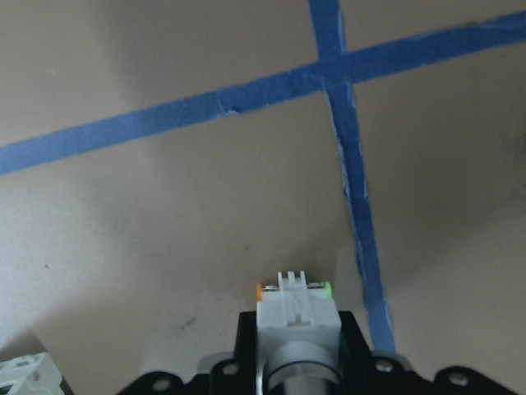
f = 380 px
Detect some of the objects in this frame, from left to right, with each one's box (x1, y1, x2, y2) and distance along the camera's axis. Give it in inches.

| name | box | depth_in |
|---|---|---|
| blue tape | [0, 0, 526, 174] | 5.5 |
| blue tape | [310, 0, 396, 352] | 5.2 |

